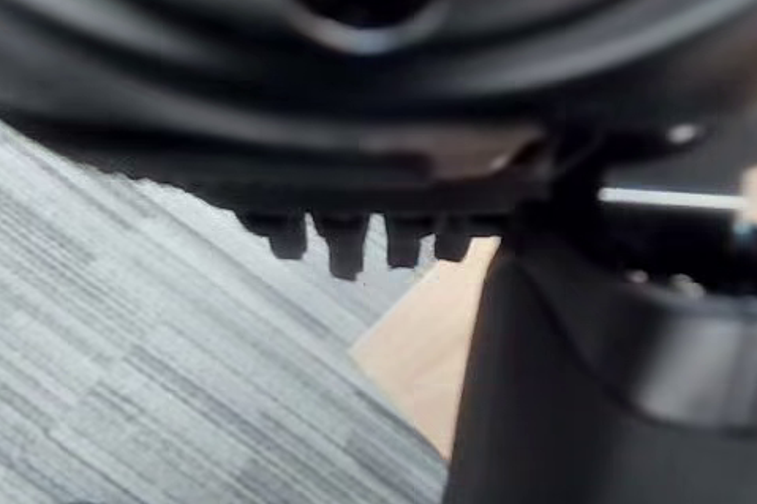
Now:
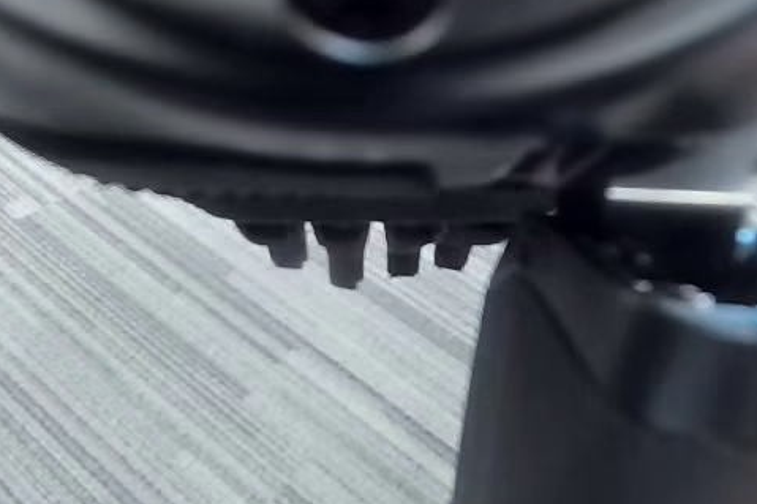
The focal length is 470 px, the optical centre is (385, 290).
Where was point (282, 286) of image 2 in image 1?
hidden
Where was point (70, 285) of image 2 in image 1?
out of view
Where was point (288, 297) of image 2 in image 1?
hidden
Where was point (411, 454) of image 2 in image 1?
[267, 318]
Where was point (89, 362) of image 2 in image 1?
out of view
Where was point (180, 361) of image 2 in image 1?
[11, 220]
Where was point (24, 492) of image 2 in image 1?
out of view
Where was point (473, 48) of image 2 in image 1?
on the gripper
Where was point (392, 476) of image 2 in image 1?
[246, 337]
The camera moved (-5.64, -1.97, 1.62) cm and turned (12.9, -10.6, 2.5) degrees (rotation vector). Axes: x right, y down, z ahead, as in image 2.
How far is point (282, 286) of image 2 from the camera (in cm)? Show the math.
Match in image 1: hidden, so can't triangulate
Depth ≈ 58.9 cm
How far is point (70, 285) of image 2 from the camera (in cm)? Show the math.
Match in image 1: out of view, so can't triangulate
Depth ≈ 53.8 cm
